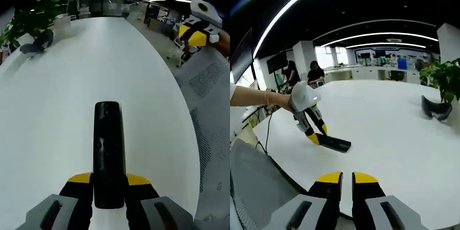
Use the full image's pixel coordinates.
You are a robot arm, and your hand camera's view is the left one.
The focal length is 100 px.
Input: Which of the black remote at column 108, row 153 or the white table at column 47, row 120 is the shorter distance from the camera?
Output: The black remote is closer.
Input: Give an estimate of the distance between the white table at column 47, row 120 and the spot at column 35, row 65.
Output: 25.4 cm or so.
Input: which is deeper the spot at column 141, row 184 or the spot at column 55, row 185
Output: Probably the spot at column 55, row 185.
